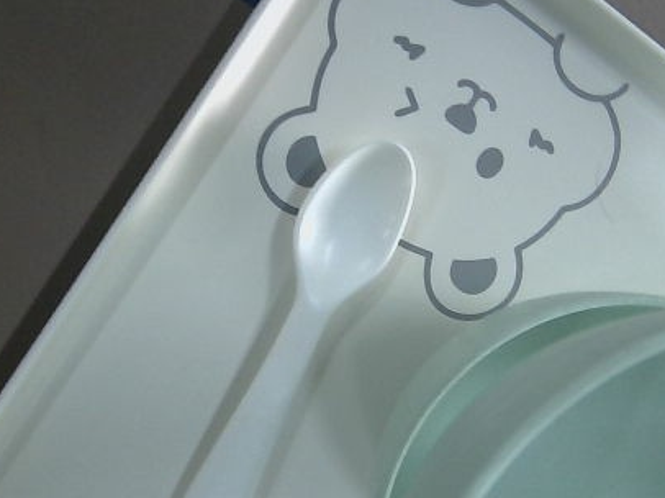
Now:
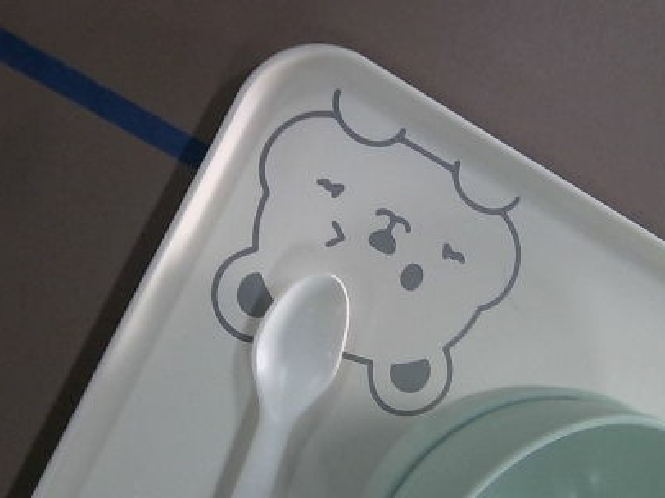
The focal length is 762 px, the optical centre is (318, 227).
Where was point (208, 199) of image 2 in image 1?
[266, 42]
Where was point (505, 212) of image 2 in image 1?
[608, 100]
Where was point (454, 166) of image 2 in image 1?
[557, 39]
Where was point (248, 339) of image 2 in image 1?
[292, 211]
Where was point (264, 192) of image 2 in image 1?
[331, 44]
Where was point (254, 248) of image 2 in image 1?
[312, 107]
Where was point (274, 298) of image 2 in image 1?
[328, 168]
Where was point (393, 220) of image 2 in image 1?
[477, 94]
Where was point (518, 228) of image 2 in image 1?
[621, 121]
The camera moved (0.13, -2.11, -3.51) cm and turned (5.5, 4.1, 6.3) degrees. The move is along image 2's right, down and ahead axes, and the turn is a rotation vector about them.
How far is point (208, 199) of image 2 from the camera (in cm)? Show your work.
In image 1: (266, 42)
Lens distortion: small
Corrected for the turn = (266, 42) rotated by (-5.5, -4.1, -6.3) degrees = (196, 126)
Parallax in y = 126 - 199 = -73 px
Pixels from centre = 126 - 227 = -101 px
Depth = (focal length × move down - pixels from centre × move ahead) / parallax = (762 × (-2.11) - (-101) × (-3.51)) / (-73) = (-1607.82 - 354.51) / (-73) = -1962.33 / (-73) = 26.9 cm
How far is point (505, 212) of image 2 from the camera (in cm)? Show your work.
In image 1: (608, 100)
Lens distortion: small
Corrected for the turn = (608, 100) rotated by (-5.5, -4.1, -6.3) degrees = (533, 149)
Parallax in y = 149 - 212 = -63 px
Pixels from centre = 149 - 227 = -78 px
Depth = (focal length × move down - pixels from centre × move ahead) / parallax = (762 × (-2.11) - (-78) × (-3.51)) / (-63) = (-1607.82 - 273.78) / (-63) = -1881.6 / (-63) = 29.9 cm
